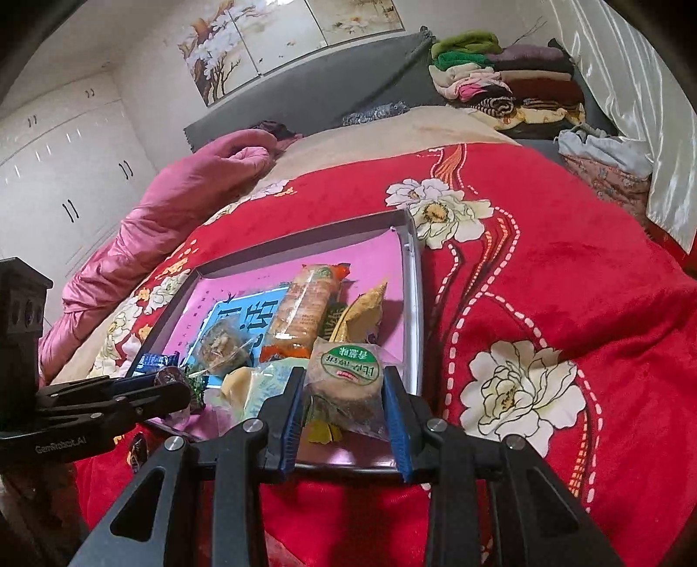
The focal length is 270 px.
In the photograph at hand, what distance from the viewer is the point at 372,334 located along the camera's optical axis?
17.3 centimetres

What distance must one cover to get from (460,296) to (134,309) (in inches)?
19.85

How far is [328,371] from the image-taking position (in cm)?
11.8

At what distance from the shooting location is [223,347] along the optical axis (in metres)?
0.191

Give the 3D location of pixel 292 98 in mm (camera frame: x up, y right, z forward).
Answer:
(1542, -399, 1533)

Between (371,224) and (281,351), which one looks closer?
(281,351)

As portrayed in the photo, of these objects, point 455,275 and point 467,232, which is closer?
point 455,275

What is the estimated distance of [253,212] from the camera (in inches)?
19.91

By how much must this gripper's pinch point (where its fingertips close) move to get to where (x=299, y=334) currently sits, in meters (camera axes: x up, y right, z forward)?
(0.017, -0.032, 0.053)

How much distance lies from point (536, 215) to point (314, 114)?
1.939 meters

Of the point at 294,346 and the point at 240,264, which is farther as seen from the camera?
the point at 240,264

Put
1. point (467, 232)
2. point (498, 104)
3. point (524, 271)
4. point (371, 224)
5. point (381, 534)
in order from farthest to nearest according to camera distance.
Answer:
point (498, 104)
point (371, 224)
point (467, 232)
point (524, 271)
point (381, 534)

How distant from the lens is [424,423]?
79 millimetres

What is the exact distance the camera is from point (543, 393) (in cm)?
11.9

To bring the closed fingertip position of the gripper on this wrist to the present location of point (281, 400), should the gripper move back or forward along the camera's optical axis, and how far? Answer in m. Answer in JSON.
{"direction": "back", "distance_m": 0.035}

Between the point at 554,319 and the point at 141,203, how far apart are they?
96.8 centimetres

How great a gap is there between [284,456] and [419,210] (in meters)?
0.279

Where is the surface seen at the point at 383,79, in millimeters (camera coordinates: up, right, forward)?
(1555, 262, 1338)

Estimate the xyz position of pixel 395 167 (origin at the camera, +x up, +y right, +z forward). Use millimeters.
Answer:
(254, 93, 441)

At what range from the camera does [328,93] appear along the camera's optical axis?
1.475 metres

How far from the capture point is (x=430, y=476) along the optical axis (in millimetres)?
63

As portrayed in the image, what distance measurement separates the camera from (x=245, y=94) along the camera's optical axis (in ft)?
5.103

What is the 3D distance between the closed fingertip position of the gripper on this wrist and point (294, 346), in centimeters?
6.1

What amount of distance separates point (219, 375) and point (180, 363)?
94mm

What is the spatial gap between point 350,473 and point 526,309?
0.448 feet

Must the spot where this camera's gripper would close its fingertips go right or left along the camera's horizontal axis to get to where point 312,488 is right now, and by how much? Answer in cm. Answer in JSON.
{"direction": "left", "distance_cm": 1.8}

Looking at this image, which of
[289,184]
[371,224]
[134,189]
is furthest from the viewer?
[134,189]
